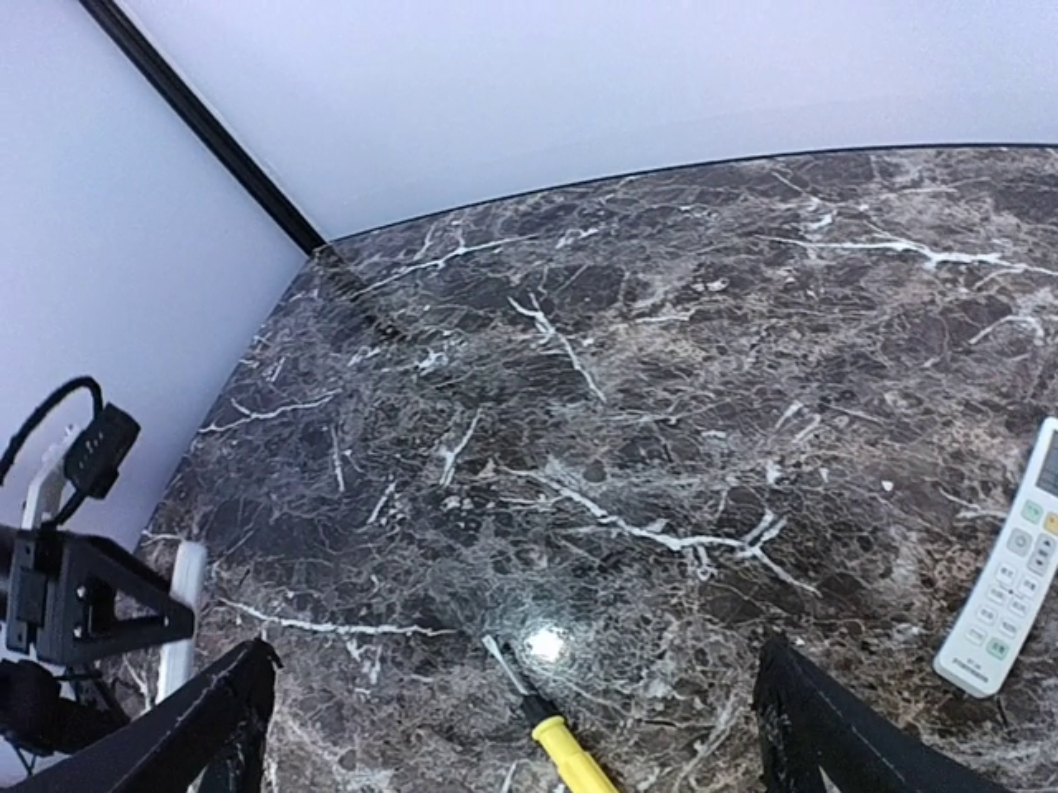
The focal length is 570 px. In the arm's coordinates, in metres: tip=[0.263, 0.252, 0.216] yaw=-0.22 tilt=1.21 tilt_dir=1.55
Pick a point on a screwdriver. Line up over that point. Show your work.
Screwdriver: pixel (552, 726)
Going straight down, the gripper lands at: (706, 746)
Error right in the image ≈ -0.076 m
Error up in the image ≈ 0.020 m
Image right, in the arm's axes = (cos(yaw), sin(yaw)) = (cos(-0.22), sin(-0.22)) = (0.976, -0.218)
Image up, in the arm's axes = (-sin(yaw), cos(yaw)) = (0.218, 0.976)
Move = error right * image right + error up * image up = -0.076 * (0.976, -0.218) + 0.020 * (0.218, 0.976) = (-0.070, 0.036) m
New position = tip + move = (0.263, 0.252) + (-0.070, 0.036) = (0.193, 0.288) m
Distance to move = sqrt((-0.070)^2 + 0.036^2) = 0.079 m
Already lined up (within 0.02 m)? 0.079 >= 0.02, so no
